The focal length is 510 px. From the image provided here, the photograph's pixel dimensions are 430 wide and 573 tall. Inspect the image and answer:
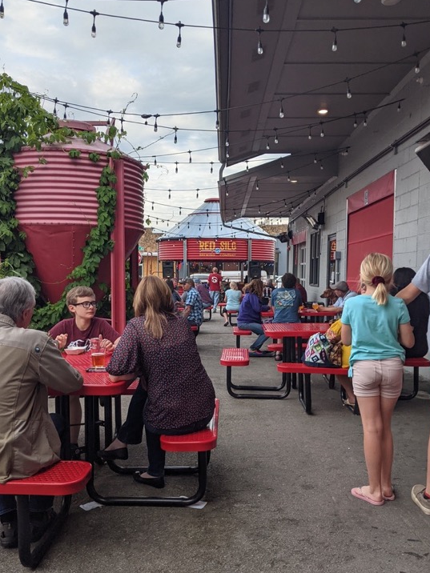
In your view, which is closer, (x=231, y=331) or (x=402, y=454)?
(x=402, y=454)

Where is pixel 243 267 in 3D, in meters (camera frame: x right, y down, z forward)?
(1.56, -1.04, 28.16)

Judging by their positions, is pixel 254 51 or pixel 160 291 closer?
pixel 160 291

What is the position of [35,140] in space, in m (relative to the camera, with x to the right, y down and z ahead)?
(-1.87, -1.52, 5.30)

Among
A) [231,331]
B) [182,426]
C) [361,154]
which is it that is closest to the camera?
[182,426]

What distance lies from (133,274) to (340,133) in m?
5.94

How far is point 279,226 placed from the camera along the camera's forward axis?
46578 millimetres

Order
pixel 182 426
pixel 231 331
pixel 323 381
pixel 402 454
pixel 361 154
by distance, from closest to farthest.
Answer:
pixel 182 426
pixel 402 454
pixel 323 381
pixel 361 154
pixel 231 331

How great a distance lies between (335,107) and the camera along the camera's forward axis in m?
8.75

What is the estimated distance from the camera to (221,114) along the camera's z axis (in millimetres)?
8112

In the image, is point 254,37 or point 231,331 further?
point 231,331

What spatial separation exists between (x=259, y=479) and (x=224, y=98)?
18.9ft

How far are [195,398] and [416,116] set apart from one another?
19.1 ft

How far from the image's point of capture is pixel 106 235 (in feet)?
18.5

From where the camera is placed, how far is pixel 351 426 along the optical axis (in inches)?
181

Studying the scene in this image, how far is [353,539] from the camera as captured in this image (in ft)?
8.65

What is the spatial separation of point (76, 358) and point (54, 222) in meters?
2.22

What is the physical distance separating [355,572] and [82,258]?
4.24m

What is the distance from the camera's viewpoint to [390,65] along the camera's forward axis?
22.4 ft

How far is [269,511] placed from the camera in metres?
2.97

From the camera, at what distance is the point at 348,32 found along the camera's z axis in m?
5.92

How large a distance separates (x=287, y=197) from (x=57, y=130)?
38.6 ft

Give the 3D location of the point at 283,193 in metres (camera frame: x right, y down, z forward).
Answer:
(2.08, -2.85, 15.55)
